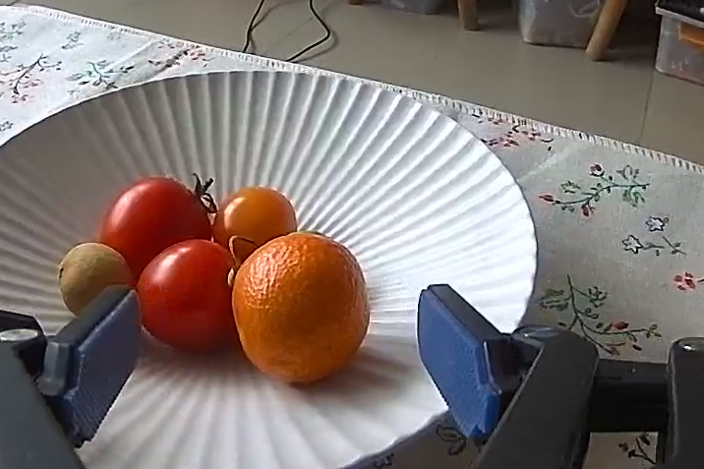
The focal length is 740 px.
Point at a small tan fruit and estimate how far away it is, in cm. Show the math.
Pixel: (89, 267)
Edge pixels: (59, 289), (121, 255)
Size in pixels = √((121 − 59)² + (289 − 255)²) = 71 px
Real size ≈ 2.3 cm
Depth = focal length × real size / size in pixels = 740 × 2.3 / 71 = 24.0 cm
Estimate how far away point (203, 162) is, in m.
0.31
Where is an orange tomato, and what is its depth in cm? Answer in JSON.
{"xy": [254, 214], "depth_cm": 25.8}
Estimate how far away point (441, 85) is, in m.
1.06
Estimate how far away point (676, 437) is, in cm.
6.2
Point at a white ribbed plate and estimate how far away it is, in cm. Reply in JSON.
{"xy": [374, 169], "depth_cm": 28.7}
